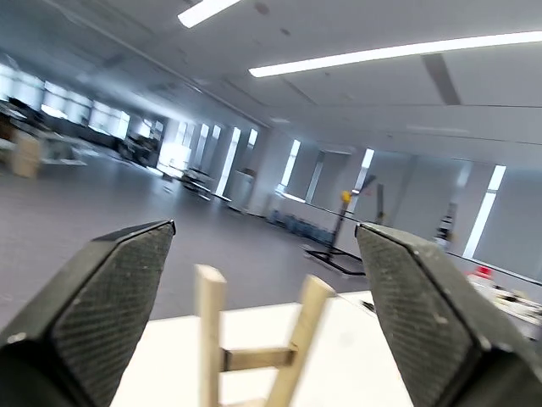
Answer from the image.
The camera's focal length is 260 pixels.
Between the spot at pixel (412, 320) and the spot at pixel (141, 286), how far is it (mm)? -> ~76 millimeters
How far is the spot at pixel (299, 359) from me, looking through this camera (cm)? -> Somewhere near 24.5 centimeters.
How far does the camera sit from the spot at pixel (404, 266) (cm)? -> Its depth is about 6.8 centimeters.
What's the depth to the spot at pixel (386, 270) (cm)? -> It's roughly 7.7 centimeters from the lens.
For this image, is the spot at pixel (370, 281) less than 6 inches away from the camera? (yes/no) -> yes
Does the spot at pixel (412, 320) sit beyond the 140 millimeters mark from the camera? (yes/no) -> no
